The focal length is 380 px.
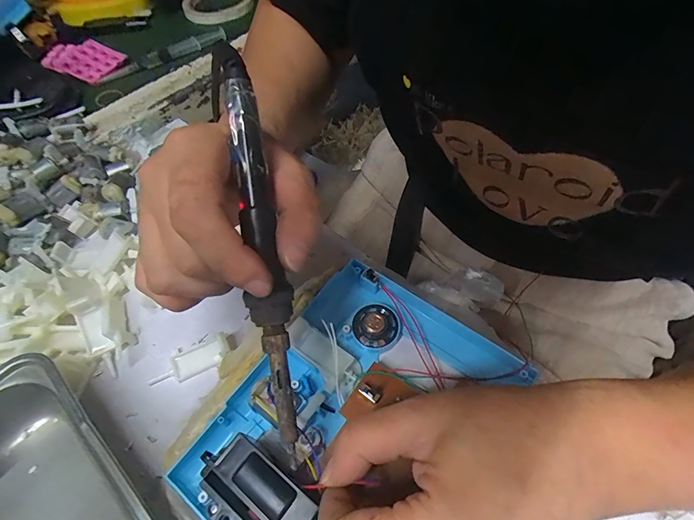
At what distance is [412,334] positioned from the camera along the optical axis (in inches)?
9.47

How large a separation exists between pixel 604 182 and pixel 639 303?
0.201 metres

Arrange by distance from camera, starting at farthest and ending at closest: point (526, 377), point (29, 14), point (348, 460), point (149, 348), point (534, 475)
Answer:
1. point (29, 14)
2. point (149, 348)
3. point (526, 377)
4. point (348, 460)
5. point (534, 475)

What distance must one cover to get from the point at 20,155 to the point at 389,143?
35.2 centimetres

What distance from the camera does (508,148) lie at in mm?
199

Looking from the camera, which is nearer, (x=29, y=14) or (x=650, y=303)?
(x=650, y=303)

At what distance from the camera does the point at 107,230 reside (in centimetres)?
31.7

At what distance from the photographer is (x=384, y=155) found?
0.421 meters

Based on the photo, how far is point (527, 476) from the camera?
0.134 meters

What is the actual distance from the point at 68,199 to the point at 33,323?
0.135 meters

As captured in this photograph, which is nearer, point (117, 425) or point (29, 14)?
point (117, 425)

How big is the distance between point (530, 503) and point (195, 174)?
0.170 m

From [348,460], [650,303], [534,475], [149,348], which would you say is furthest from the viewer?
[650,303]

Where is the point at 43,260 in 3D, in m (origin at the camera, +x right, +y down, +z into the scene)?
(-0.239, 0.001, 0.301)

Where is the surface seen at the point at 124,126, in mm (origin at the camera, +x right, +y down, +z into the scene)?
(-226, -135, 390)

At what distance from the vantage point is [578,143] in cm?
29.5

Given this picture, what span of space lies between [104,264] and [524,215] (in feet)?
1.010

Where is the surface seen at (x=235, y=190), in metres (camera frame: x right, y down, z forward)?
(-0.051, -0.032, 0.176)

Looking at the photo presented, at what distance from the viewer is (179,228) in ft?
0.486

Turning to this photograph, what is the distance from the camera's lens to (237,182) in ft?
0.580

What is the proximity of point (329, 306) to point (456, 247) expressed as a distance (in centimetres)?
15.2

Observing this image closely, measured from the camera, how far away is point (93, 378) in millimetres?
265

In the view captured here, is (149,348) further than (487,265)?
No
